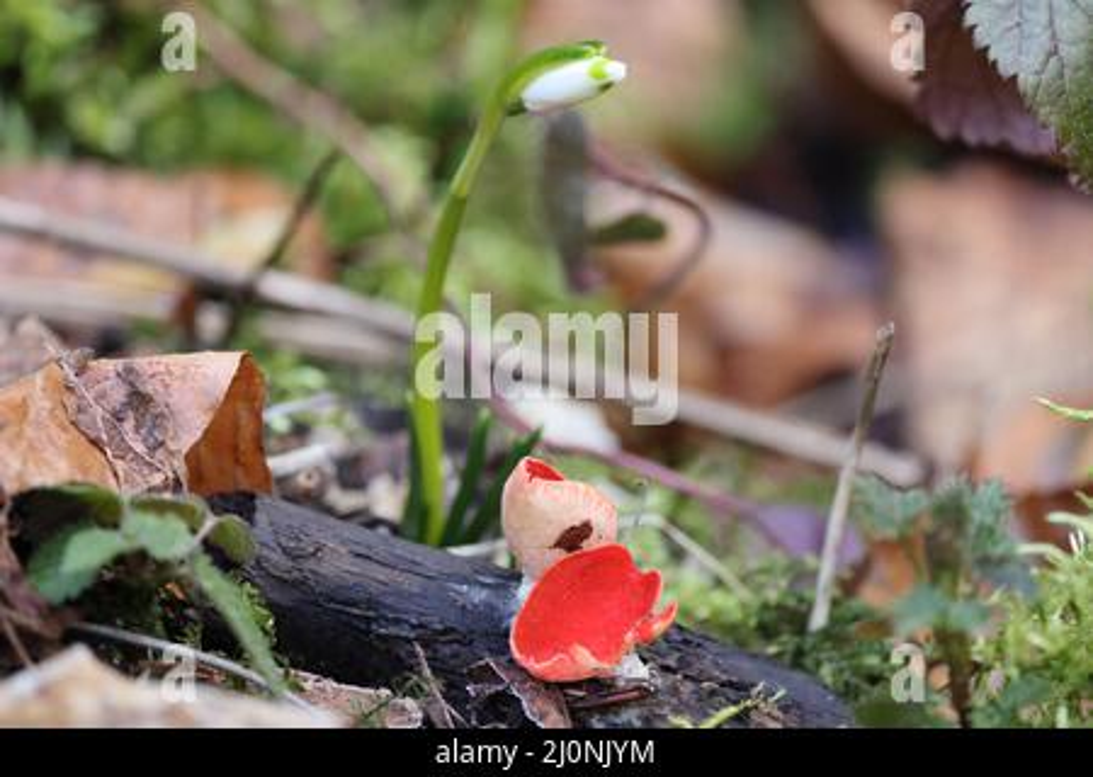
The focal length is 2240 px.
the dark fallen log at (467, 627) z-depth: 450 mm
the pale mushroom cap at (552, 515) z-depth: 447 mm
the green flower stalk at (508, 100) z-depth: 484 mm
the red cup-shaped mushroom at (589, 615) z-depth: 444 mm
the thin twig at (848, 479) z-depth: 515 mm
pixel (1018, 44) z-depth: 478 mm
